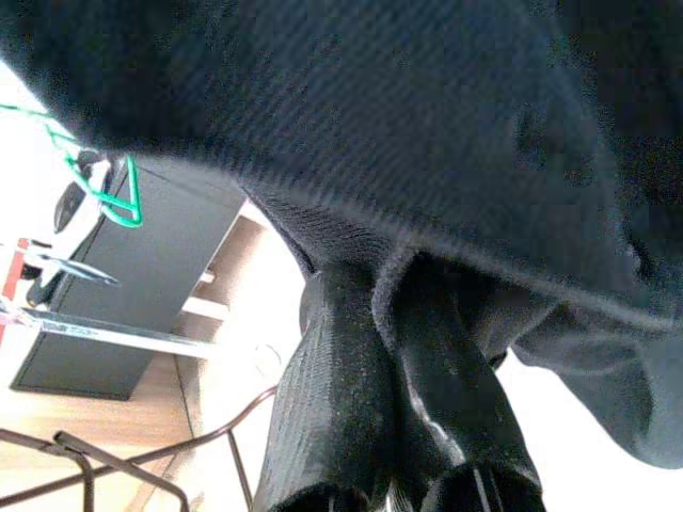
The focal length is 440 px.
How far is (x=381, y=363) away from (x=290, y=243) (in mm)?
43

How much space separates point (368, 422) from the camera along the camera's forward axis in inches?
2.11

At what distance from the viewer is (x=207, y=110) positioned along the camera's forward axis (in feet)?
0.178

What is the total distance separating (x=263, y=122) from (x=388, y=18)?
0.068 ft

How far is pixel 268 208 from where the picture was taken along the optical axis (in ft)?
0.281

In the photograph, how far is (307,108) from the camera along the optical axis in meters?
0.054

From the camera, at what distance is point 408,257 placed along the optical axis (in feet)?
0.225

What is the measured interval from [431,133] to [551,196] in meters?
0.019

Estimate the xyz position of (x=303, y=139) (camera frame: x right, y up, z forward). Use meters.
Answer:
(-0.005, 0.014, 0.054)

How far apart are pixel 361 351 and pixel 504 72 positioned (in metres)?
0.042

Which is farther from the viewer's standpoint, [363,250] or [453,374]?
[363,250]

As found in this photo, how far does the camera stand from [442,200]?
0.182ft

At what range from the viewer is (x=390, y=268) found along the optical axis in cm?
7.1

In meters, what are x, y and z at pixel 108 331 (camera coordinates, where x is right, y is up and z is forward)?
(-0.387, -0.127, 0.698)

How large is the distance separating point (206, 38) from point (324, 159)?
0.021 m

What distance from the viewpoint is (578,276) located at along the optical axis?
61mm

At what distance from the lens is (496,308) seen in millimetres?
86

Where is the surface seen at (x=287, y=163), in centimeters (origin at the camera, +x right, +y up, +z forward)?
(-0.7, 1.1, 5.4)

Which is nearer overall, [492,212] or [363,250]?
[492,212]
